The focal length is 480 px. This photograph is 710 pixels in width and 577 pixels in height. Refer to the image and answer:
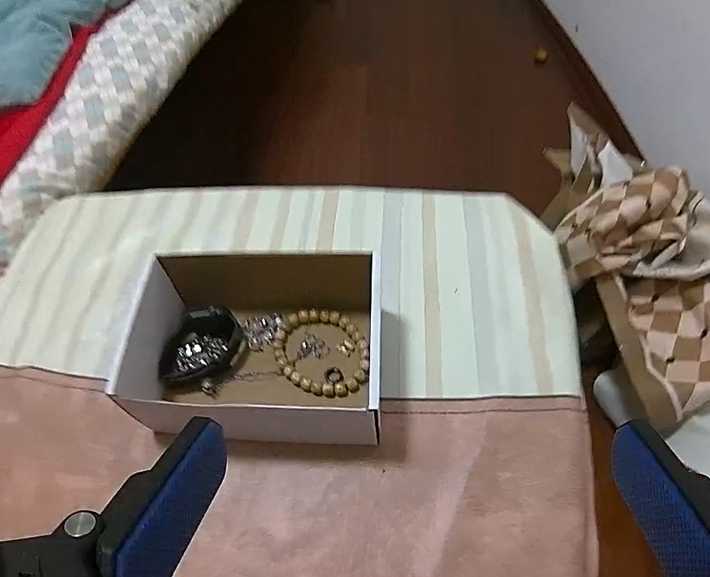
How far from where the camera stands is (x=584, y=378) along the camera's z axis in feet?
2.574

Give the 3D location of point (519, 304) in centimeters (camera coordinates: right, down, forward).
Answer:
(13.4, 1.4, 37.6)

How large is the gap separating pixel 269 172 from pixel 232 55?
2.457 feet

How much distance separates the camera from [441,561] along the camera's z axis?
269 millimetres

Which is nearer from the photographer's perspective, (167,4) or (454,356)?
(454,356)

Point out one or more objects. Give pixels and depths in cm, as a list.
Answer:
- box (259, 426): 29.6 cm
- table (343, 535): 28.4 cm

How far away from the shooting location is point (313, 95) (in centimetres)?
137.2

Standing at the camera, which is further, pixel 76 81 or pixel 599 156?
pixel 599 156

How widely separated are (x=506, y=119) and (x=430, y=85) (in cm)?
27.8

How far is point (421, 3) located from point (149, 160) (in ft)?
4.491

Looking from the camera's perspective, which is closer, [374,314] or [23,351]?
[374,314]

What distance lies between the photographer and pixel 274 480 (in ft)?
1.014

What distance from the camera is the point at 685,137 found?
2.718 ft

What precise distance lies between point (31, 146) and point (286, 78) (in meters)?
1.055

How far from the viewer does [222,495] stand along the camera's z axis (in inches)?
11.95

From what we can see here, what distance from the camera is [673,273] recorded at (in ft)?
2.022

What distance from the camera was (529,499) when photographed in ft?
0.942

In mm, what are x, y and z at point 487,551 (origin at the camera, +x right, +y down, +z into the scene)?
(82, 173, 269)
